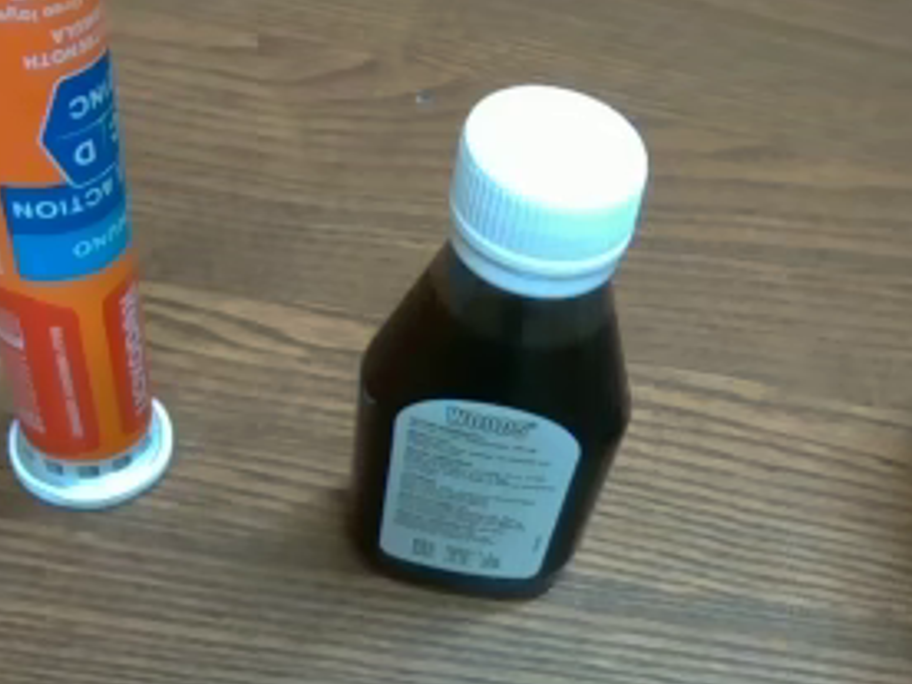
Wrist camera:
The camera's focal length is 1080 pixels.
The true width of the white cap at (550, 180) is 1.1 in.
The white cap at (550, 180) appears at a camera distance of 6.3 in.
